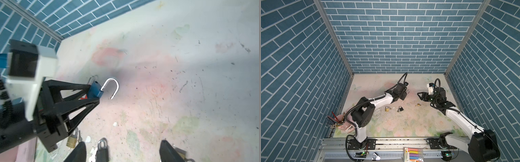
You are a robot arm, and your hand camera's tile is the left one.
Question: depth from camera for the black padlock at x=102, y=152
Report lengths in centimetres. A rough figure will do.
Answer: ~28 centimetres

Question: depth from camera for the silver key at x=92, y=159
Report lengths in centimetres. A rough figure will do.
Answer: ~30 centimetres

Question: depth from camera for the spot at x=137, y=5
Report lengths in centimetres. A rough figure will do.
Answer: ~48 centimetres

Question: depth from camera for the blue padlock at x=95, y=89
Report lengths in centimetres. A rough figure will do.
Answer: ~23 centimetres

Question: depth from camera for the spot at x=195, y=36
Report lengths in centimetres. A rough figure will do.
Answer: ~29 centimetres

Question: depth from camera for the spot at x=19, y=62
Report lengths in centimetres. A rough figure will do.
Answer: ~11 centimetres

